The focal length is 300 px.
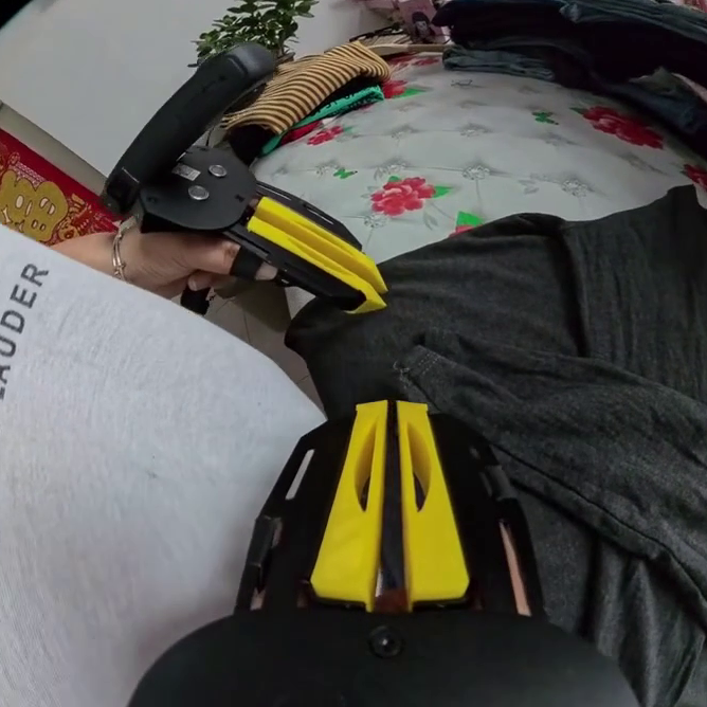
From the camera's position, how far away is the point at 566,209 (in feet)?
0.877

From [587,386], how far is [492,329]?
0.290 feet

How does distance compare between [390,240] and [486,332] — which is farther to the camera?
[390,240]

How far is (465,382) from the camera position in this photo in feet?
0.697

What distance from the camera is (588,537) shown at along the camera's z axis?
132mm

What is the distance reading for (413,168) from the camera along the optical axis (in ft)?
1.304

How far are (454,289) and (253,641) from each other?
0.272m

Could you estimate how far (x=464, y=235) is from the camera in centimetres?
28.4

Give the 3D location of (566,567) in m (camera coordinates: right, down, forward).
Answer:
(0.140, 0.134, 0.128)

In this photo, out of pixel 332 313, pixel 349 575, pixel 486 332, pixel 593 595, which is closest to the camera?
pixel 349 575

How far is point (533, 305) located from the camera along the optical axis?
0.226m

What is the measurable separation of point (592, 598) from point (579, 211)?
1.217ft

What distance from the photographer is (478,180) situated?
0.337 m

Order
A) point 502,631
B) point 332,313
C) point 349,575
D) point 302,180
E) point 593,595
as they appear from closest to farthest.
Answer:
point 502,631
point 349,575
point 593,595
point 332,313
point 302,180

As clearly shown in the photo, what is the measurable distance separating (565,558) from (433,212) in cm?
36.8

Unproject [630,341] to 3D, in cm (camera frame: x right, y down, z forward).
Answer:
(21.6, -2.2, 17.3)

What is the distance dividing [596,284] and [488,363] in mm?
126

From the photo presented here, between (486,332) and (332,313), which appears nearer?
(486,332)

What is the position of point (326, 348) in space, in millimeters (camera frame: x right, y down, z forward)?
(-27, -5, 296)

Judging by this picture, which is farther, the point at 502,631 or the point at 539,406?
the point at 539,406

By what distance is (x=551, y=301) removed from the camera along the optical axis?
0.221 m

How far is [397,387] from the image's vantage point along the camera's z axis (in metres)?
0.235

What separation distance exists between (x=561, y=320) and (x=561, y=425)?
0.092 meters
